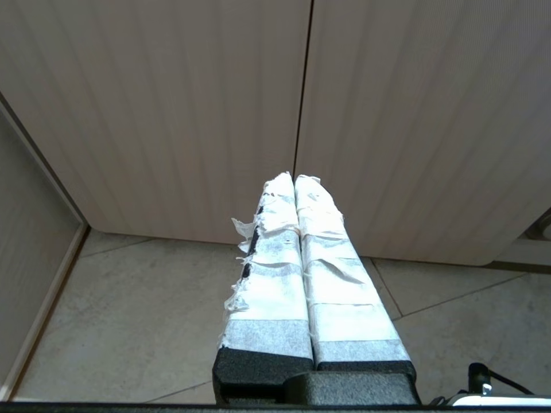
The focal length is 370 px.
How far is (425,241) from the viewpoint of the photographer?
2.389 ft

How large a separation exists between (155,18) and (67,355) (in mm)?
619

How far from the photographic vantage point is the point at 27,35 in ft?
1.422

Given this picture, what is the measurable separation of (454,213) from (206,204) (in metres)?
0.427

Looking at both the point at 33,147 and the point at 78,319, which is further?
the point at 78,319

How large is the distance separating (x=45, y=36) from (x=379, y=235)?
1.971ft

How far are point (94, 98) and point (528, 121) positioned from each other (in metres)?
0.560

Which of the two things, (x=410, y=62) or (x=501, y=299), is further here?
(x=501, y=299)

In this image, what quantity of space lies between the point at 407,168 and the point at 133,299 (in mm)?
578

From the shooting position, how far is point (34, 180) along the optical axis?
0.658 m

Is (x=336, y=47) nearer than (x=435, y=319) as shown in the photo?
Yes

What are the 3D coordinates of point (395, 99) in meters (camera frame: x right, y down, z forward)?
(0.144, -0.131, 0.469)

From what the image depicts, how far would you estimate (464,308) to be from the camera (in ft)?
2.585

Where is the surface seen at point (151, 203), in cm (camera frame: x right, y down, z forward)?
(-23.4, -0.6, 70.0)

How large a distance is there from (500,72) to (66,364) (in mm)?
813

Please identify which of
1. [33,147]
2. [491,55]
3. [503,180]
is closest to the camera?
[491,55]

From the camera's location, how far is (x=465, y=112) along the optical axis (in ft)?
1.565

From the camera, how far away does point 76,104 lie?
20.20 inches

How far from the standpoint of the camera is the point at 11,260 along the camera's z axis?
0.620 meters

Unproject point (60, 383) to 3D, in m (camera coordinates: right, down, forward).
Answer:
(-0.388, 0.319, 0.663)

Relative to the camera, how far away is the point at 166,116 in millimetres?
520

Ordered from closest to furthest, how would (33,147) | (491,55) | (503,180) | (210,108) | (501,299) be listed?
(491,55), (210,108), (503,180), (33,147), (501,299)

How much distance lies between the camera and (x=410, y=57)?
0.422m
